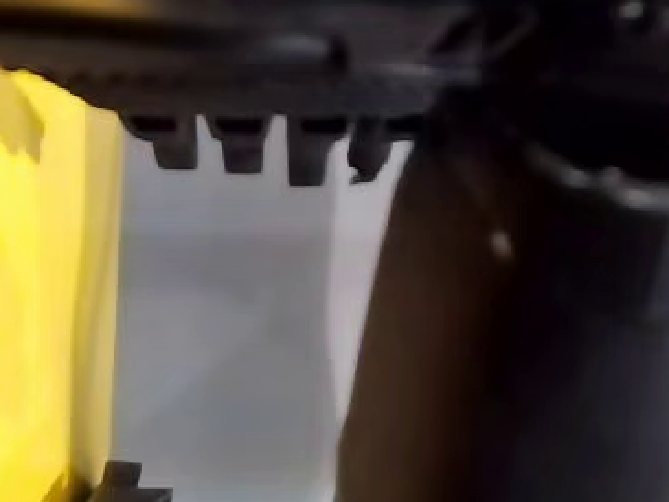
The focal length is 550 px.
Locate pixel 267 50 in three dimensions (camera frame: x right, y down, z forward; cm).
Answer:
(-0.7, -2.0, 5.4)

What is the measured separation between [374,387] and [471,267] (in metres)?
0.025

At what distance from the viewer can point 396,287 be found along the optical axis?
7.2 cm

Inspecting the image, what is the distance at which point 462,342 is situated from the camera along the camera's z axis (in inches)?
2.25

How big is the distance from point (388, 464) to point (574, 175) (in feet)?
0.131

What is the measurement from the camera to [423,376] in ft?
0.206

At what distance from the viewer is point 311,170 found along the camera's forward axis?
12.2 cm

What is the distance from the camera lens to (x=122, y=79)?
61mm

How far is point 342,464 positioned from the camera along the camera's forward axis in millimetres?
82

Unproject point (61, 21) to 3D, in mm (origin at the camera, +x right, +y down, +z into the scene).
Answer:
(-26, -22, 49)

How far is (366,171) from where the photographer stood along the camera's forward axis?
13.0 centimetres

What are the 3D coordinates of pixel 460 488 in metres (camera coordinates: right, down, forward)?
(0.013, 0.024, 0.059)

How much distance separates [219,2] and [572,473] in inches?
2.13

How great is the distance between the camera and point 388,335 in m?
0.072

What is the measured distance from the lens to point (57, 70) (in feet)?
0.187

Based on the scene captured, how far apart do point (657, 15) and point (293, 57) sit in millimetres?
34

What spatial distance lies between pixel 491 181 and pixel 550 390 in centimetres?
2.0
